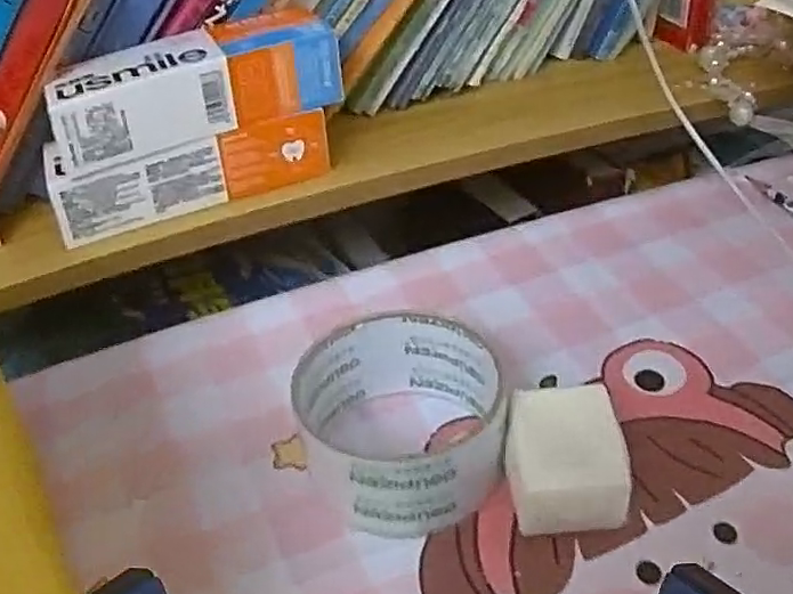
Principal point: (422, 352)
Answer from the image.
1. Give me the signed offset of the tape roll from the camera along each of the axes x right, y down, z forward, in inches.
(-0.8, -0.2, 14.3)
